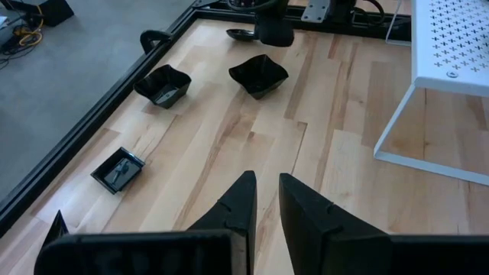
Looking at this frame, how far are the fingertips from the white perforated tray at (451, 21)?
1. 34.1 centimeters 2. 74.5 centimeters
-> 1
